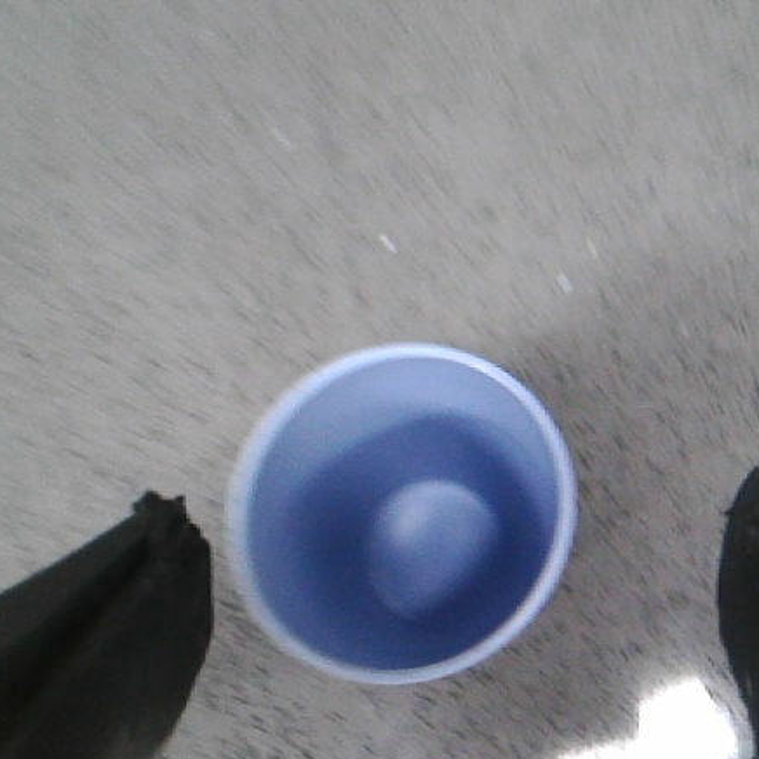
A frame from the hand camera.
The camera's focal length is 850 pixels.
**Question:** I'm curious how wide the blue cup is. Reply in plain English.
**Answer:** For the blue cup, the width is 3.2 in.

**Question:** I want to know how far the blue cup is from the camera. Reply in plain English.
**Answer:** The camera sees the blue cup at a depth of 11.7 in.

